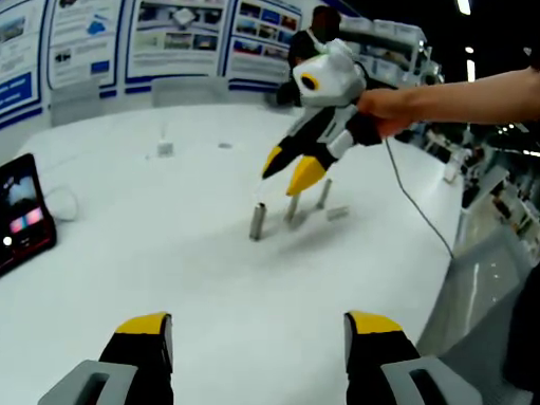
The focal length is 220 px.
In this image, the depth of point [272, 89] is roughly 2544 mm.
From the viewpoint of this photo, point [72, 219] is 252 mm away.
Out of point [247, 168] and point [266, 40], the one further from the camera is point [266, 40].
